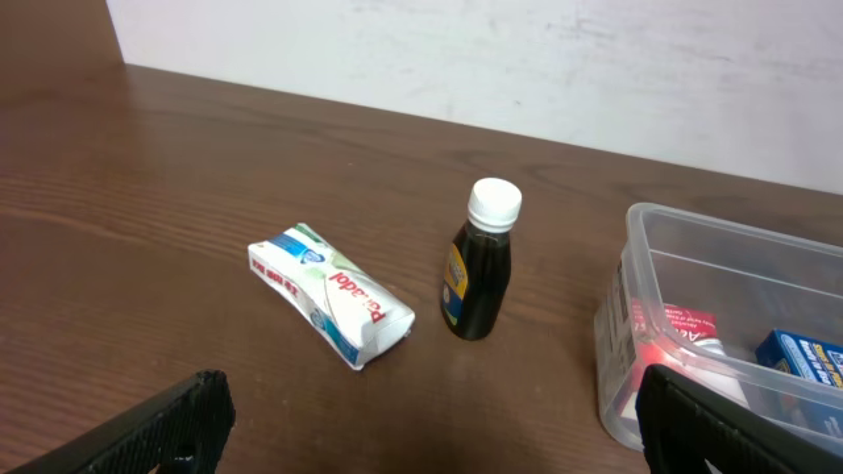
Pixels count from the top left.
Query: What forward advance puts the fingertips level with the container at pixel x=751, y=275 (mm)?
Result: 177 millimetres
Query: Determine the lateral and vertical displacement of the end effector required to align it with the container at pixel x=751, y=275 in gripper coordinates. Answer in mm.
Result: right by 222 millimetres; down by 77 millimetres
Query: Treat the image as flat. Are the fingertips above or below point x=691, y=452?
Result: above
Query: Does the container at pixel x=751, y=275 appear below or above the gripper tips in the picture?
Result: above
